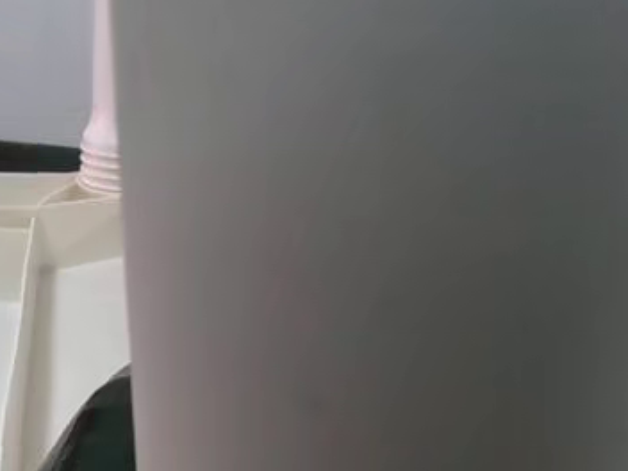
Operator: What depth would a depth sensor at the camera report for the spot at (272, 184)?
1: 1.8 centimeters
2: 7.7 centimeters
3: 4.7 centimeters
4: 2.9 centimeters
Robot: 3
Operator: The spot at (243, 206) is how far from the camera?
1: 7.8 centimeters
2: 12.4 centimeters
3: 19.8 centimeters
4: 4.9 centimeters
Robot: 4
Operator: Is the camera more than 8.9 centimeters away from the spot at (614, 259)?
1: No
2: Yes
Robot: 1
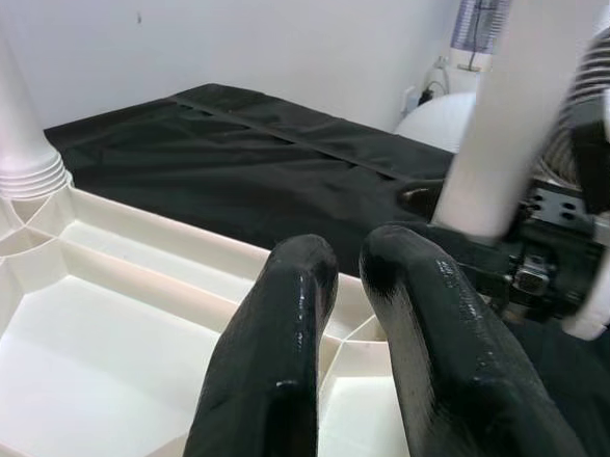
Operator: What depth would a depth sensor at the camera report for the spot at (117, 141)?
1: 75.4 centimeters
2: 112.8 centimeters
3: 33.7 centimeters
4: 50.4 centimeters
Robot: 4
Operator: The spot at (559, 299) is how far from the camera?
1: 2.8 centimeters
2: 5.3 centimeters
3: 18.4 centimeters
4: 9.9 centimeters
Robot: 3
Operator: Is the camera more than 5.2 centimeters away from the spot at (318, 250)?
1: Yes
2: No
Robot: 1
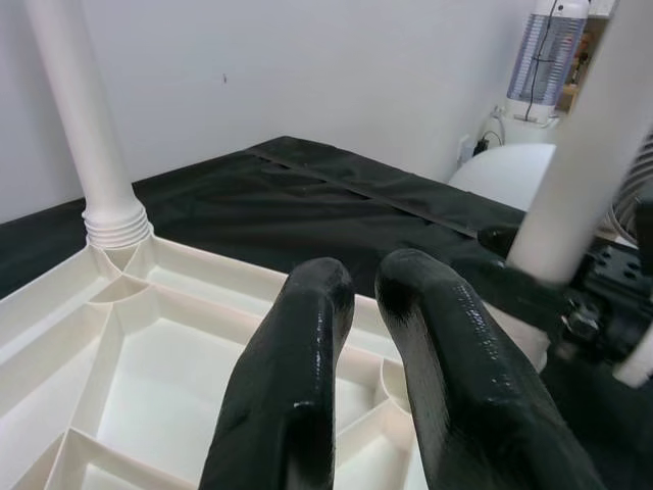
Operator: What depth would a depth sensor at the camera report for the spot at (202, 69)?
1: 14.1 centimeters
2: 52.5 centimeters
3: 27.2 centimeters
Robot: 2
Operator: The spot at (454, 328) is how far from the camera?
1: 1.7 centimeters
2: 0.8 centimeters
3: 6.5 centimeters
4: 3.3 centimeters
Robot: 3
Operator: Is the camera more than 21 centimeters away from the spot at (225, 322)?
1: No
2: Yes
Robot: 2
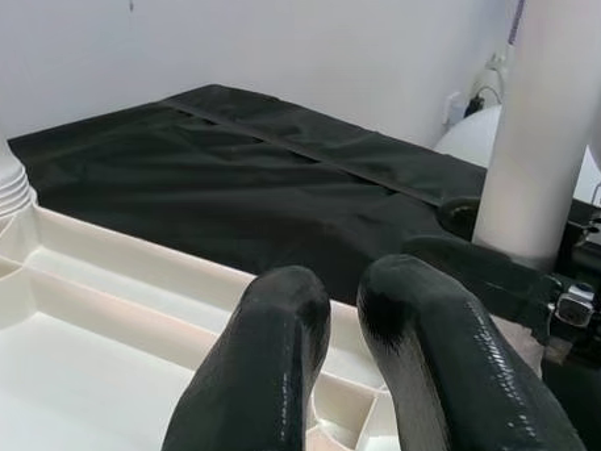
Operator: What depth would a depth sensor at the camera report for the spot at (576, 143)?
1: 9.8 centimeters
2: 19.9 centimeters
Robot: 2
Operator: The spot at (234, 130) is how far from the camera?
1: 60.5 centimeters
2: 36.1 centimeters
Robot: 1
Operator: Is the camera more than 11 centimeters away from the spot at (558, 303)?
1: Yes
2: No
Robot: 1
